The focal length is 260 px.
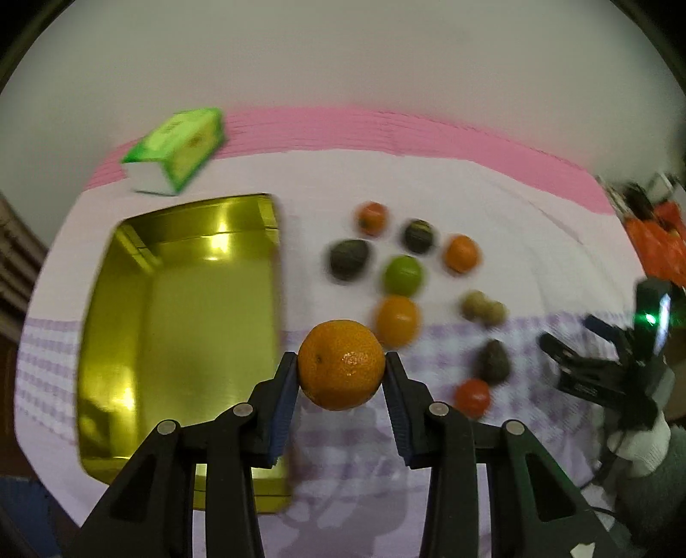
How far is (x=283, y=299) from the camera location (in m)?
0.216

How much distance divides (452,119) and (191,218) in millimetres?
475

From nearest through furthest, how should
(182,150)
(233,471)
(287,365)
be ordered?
(233,471) → (287,365) → (182,150)

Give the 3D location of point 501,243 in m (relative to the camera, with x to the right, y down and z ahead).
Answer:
(0.188, -0.055, 0.266)

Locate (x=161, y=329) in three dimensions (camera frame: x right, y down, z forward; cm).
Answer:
(-15.8, 3.5, 19.1)

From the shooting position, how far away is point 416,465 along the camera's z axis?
0.204ft

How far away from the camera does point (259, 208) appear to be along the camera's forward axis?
0.216 m

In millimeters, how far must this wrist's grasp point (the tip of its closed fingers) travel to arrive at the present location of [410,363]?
90

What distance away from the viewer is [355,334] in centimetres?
10.6

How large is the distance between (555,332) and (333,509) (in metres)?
0.277

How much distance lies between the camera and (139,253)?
21.5cm

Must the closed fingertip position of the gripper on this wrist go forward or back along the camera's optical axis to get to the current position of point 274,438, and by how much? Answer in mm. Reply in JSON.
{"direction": "back", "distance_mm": 62}

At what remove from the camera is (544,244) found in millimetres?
275

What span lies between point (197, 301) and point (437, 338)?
0.687 ft

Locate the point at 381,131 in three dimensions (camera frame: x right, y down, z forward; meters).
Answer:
(0.062, -0.244, 0.351)

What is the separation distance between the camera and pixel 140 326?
0.621 feet

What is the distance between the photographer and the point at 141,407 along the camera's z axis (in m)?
0.158

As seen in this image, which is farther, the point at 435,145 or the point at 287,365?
the point at 435,145

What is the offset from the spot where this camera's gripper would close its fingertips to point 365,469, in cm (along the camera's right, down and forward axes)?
(1.7, 9.5, 2.8)

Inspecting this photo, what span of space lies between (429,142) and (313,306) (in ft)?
1.057

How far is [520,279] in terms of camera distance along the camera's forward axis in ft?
0.804

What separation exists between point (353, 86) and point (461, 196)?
0.866ft

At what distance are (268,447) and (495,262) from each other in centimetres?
27.8

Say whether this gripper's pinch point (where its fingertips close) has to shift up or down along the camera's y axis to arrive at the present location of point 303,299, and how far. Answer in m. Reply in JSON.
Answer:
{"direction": "up", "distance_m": 0.027}

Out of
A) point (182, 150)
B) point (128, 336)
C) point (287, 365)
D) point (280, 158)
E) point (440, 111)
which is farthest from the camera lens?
point (440, 111)

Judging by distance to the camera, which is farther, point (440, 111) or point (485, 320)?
point (440, 111)
